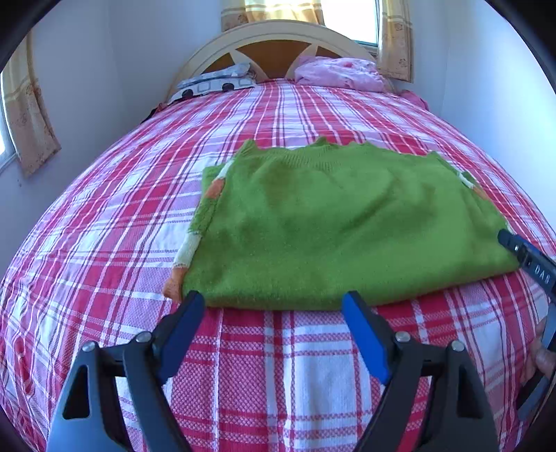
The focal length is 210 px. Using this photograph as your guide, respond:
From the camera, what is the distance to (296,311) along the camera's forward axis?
15.0cm

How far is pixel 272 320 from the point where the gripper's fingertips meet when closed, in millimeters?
31

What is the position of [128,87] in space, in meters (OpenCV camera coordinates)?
(-1.276, -1.324, 1.195)

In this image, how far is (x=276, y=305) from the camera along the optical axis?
147 mm

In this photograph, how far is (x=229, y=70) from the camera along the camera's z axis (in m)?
1.049

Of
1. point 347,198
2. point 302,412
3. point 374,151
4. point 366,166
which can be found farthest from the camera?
point 374,151

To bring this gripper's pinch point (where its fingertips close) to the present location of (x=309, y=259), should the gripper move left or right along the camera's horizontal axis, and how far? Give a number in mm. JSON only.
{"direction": "right", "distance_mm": 29}

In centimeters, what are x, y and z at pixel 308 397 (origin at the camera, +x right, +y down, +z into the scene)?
(2.2, 9.9, 10.3)

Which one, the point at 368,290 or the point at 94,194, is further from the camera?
the point at 94,194

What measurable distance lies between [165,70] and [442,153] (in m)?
1.898

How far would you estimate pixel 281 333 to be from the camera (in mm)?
139

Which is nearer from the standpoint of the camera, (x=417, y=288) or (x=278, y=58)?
(x=417, y=288)

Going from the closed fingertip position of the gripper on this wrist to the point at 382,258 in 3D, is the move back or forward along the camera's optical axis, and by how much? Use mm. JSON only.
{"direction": "forward", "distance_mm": 23}

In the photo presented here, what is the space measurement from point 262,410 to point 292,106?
2.354 ft

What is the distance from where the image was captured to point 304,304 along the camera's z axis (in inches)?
5.69

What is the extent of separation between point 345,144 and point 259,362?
1.209 ft

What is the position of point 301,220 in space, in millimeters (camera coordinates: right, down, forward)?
(28, -16, 196)

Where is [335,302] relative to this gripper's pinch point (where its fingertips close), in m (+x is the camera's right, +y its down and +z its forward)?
(0.045, 0.012, 0.011)

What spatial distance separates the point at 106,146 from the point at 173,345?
182.9cm

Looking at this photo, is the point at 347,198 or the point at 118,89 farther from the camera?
the point at 118,89

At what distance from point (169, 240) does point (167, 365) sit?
0.580 ft

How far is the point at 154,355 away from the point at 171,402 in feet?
0.275

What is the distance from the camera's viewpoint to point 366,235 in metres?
0.172

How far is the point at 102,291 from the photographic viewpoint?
0.172 meters

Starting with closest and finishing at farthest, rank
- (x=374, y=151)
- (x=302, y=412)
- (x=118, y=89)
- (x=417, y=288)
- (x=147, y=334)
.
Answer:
(x=147, y=334), (x=302, y=412), (x=417, y=288), (x=374, y=151), (x=118, y=89)

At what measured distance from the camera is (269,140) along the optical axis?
378 millimetres

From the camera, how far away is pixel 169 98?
133.0 centimetres
